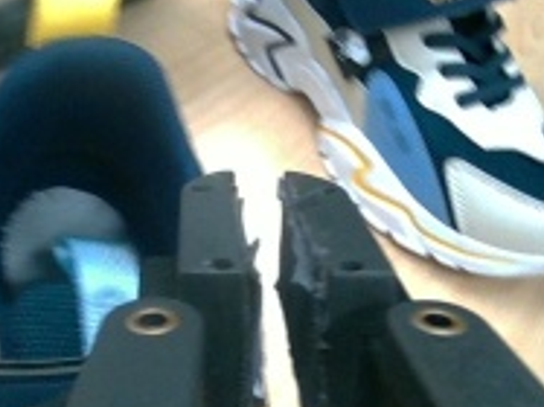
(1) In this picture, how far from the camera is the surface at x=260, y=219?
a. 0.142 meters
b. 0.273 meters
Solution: b
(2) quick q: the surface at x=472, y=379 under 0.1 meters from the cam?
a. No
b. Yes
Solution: b
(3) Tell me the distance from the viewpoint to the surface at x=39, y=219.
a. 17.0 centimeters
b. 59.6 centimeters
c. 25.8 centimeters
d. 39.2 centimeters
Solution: a
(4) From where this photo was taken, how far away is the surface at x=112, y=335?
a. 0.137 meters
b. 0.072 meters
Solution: b
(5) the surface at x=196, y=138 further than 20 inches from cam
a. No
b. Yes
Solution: a
